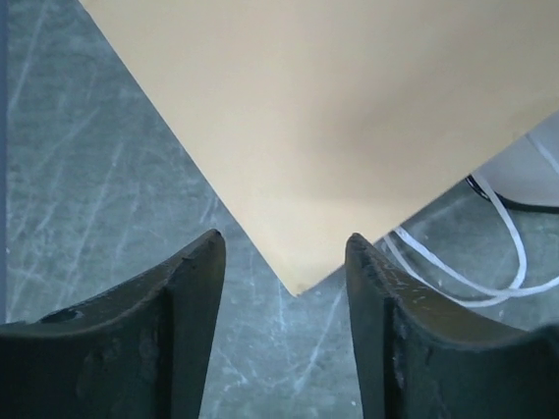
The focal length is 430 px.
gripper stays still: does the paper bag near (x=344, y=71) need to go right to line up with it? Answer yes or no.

no

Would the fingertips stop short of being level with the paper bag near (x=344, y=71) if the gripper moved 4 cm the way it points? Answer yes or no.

yes

